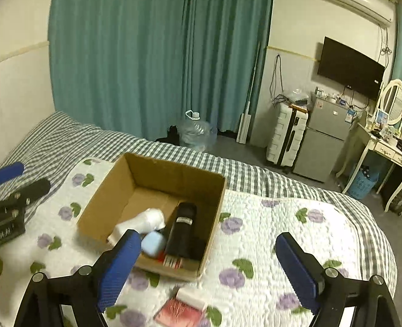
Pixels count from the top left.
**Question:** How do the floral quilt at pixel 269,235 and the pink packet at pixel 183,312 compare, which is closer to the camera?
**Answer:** The pink packet.

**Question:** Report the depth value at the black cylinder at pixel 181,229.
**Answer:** 31.6 cm.

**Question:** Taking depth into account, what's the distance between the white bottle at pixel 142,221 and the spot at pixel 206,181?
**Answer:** 14.6 cm.

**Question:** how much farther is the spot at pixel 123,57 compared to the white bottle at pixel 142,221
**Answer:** 85.2 cm.

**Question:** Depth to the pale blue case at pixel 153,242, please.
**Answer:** 32.8 cm.

